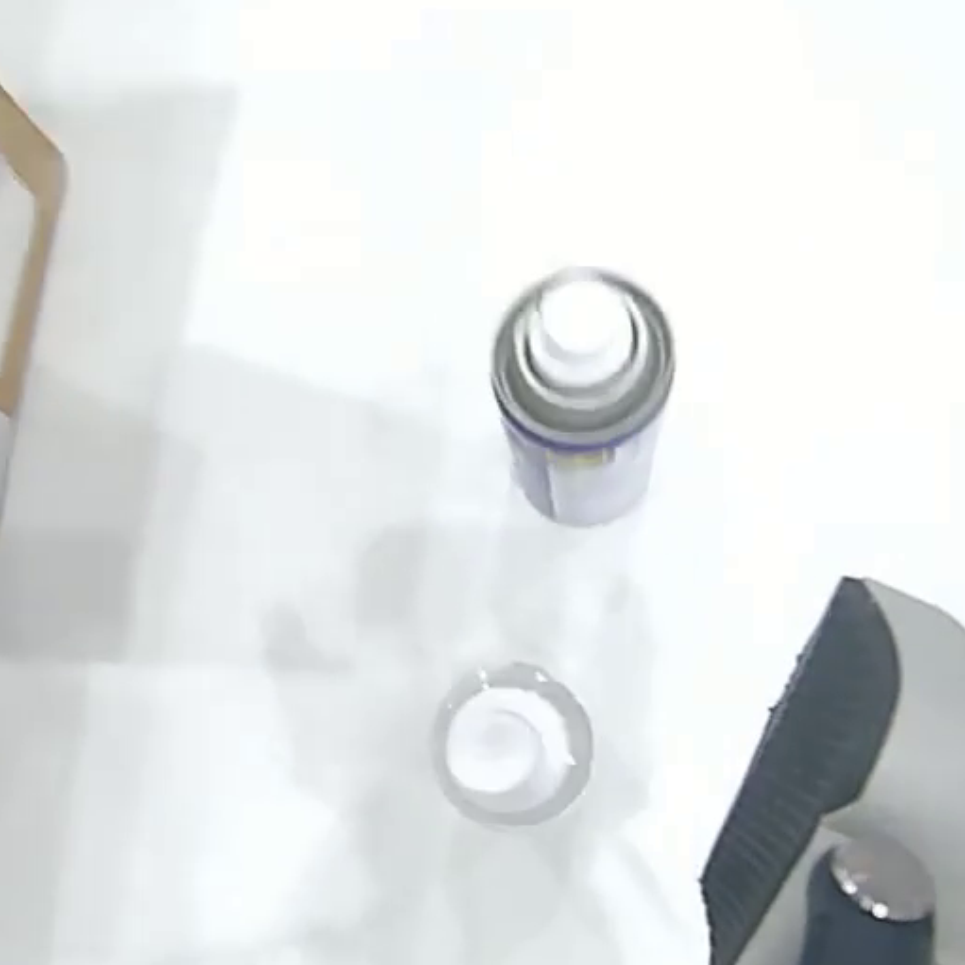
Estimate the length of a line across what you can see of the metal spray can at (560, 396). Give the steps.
Real span ≈ 4.1 cm
Endpoints: (495, 396), (667, 396)
Span in the image = 667 − 495 = 172 px
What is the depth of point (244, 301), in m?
0.347
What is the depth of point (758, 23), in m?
0.319
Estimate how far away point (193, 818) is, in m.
0.326
